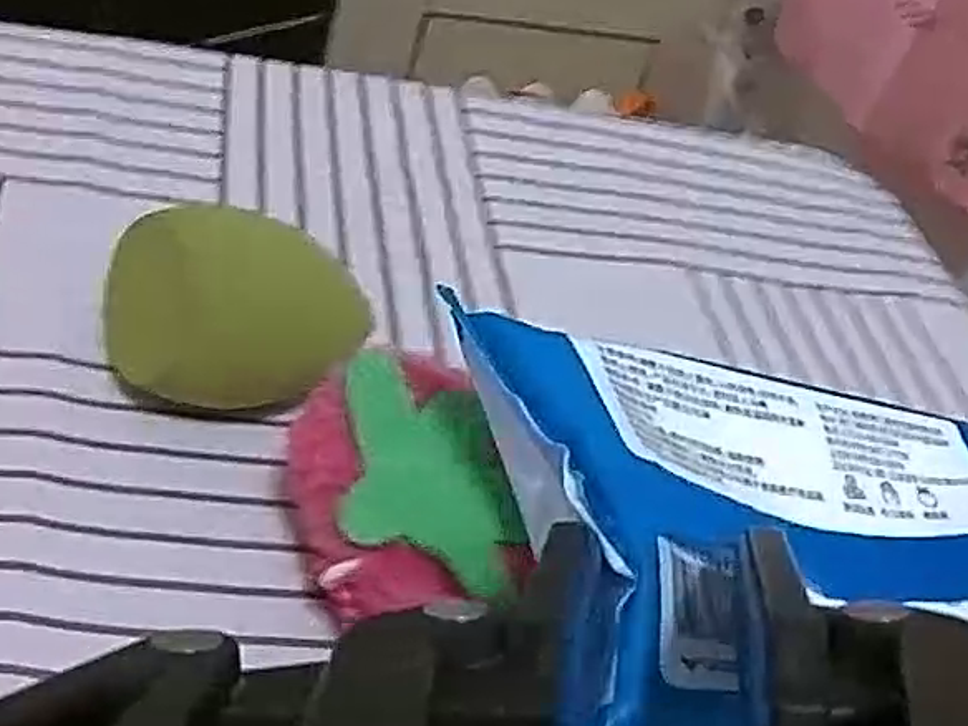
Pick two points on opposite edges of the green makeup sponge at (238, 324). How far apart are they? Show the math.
Actual size ≈ 4.0 cm
Edge pixels: (238, 209), (238, 410)
Size in the image = 410 - 209 = 201 px
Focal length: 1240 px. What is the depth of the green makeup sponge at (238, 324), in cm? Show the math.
Depth = focal length × actual size / size in the image = 1240 × 4.0 / 201 = 24.7 cm
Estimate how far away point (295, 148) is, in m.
0.32
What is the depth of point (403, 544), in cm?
19.6
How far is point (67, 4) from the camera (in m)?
0.78
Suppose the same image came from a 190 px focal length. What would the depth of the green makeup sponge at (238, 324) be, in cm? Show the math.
Depth = focal length × actual size / size in the image = 190 × 4.0 / 201 = 3.8 cm
